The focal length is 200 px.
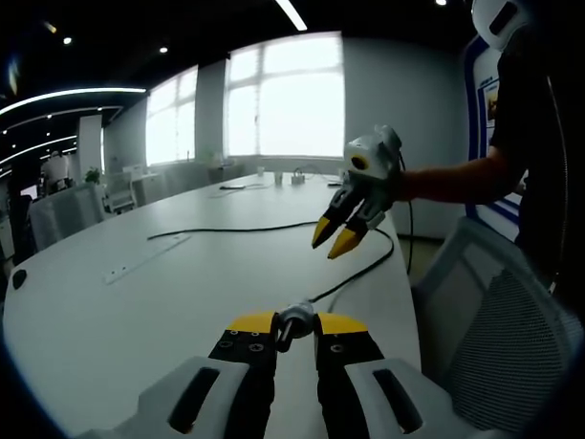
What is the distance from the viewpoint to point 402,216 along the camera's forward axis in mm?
2252

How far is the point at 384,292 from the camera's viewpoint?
1.048ft

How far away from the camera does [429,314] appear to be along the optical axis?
0.254 metres

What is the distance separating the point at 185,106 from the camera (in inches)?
112.03

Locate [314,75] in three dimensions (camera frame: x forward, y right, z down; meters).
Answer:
(2.076, 0.278, -1.824)

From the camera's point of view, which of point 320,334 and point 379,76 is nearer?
point 320,334

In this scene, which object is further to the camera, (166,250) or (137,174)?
(137,174)

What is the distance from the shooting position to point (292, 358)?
205 millimetres

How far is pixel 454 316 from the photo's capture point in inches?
7.75

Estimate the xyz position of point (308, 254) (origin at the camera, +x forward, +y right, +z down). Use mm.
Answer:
(460, 36, 81)

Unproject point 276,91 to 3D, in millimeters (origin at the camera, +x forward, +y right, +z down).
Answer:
(2311, -214, -1710)

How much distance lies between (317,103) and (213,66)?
1921 millimetres

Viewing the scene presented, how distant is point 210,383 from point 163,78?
15.816 ft

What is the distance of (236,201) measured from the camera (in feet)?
3.090

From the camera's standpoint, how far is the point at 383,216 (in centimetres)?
27.1

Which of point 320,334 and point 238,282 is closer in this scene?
point 320,334

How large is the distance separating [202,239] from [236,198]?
504 millimetres

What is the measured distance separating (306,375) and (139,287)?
0.349m

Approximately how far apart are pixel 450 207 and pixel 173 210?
2.778 meters

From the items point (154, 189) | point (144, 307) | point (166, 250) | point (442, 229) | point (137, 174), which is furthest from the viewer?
point (154, 189)

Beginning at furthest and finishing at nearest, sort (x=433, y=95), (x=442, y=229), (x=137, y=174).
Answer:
(x=137, y=174) > (x=442, y=229) > (x=433, y=95)

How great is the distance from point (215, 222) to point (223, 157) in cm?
247.8

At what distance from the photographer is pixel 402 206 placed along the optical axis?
2216 mm
